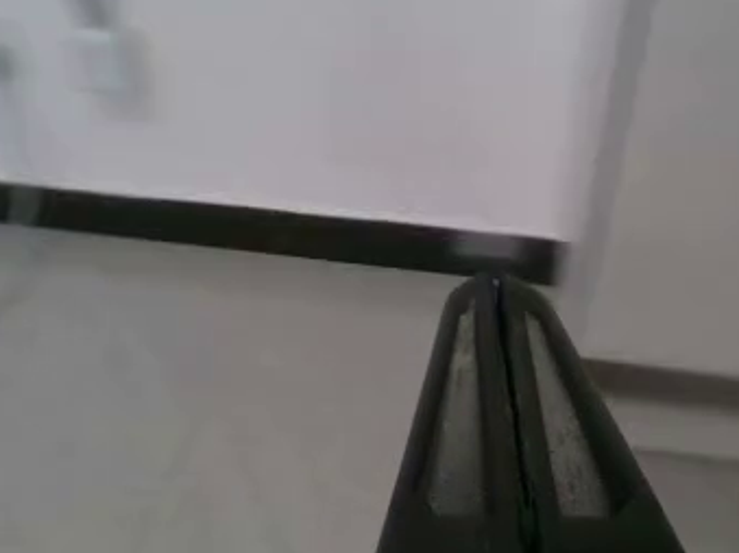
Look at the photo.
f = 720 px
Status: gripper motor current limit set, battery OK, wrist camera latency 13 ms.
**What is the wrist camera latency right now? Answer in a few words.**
13 ms

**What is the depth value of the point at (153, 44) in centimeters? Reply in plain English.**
I'd say 77.5 cm.

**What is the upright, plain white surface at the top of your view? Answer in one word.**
Wall

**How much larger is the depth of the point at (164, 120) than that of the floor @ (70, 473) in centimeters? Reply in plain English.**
Just about 14.0 cm.

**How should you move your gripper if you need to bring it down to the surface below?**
Lower it slowly and stop at light contact so the fingertips don't hit the hard surface.

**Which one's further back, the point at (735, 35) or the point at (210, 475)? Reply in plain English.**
The point at (210, 475), I'd say.

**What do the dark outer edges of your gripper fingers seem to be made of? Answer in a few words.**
Black plastic or rubber

